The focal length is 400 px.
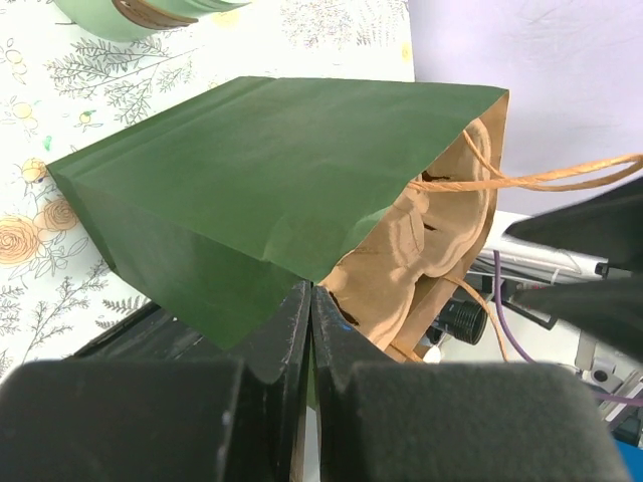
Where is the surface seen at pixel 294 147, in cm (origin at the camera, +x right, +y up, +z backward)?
(-1.1, 5.7, -23.2)

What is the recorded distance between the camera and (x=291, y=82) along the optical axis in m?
0.35

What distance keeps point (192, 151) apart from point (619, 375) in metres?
0.91

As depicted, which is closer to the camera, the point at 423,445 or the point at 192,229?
the point at 423,445

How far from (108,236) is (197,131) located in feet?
0.33

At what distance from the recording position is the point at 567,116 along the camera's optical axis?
0.62 m

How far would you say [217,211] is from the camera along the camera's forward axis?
19.4cm

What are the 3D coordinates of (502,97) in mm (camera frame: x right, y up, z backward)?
(121, 94, -250)

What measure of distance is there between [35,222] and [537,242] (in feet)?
1.18

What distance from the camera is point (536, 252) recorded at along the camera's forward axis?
723 millimetres

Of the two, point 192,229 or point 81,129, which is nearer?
point 192,229

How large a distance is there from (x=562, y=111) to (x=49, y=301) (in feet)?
2.38

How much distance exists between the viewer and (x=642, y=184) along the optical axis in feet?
0.64

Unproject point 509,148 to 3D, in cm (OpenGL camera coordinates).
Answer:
(34.9, 17.2, -69.6)

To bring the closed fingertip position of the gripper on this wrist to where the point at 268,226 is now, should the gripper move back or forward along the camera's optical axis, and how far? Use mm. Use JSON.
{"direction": "forward", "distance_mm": 26}

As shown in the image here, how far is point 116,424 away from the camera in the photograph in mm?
30

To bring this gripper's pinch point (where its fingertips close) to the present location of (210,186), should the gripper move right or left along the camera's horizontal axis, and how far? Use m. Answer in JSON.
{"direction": "left", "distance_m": 0.055}

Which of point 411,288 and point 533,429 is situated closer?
point 533,429

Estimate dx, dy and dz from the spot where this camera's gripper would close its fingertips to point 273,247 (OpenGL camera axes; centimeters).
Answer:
(-1.5, 1.7, -1.4)

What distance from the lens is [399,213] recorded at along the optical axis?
10.19 inches

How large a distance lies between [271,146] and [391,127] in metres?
0.07

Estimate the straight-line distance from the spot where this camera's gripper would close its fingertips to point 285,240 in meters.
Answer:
0.03

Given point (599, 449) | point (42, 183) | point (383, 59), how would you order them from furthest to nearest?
point (383, 59), point (42, 183), point (599, 449)

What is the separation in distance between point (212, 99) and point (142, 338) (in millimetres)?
246

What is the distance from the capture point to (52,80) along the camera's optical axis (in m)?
0.30

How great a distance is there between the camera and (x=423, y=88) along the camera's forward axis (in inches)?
10.72

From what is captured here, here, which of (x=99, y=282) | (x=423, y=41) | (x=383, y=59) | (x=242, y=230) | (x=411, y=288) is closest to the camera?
(x=242, y=230)
